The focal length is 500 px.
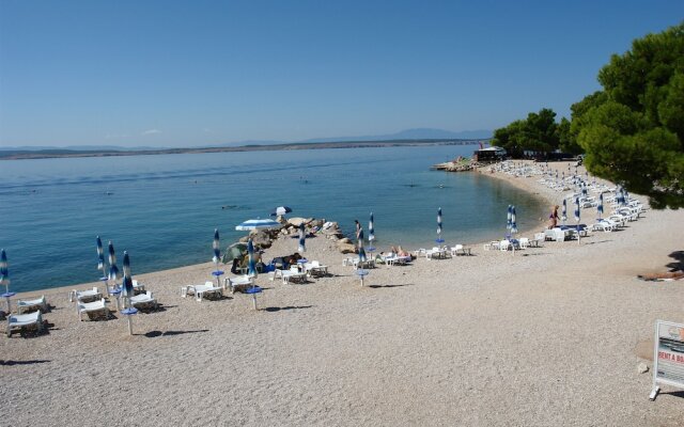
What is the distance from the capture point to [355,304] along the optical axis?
12.6 metres

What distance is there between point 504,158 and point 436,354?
75.9m

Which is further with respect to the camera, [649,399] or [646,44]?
[646,44]

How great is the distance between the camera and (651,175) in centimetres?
1092

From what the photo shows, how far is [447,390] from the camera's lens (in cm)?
766

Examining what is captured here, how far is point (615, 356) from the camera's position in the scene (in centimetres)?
845

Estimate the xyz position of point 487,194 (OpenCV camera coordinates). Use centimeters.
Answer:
(1313, -168, 4481)

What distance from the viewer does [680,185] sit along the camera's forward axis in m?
10.3

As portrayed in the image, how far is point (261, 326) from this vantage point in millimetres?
11344

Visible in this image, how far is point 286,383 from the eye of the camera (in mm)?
8156

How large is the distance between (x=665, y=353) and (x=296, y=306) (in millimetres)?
8256

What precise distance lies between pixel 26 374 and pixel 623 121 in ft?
43.9

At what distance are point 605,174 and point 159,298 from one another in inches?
485

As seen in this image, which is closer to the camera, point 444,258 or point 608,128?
point 608,128

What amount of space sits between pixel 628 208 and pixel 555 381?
2107 cm

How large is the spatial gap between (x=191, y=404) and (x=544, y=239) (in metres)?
16.6

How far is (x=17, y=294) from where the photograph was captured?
739 inches

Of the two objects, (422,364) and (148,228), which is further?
(148,228)

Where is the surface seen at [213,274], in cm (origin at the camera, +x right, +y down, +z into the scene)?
(-428, 204, 1653)

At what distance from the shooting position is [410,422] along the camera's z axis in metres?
6.86

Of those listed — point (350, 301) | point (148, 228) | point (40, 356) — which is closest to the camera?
point (40, 356)

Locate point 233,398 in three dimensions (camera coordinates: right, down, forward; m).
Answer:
(-1.68, 2.88, 7.72)

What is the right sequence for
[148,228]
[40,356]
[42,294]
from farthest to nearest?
[148,228] → [42,294] → [40,356]
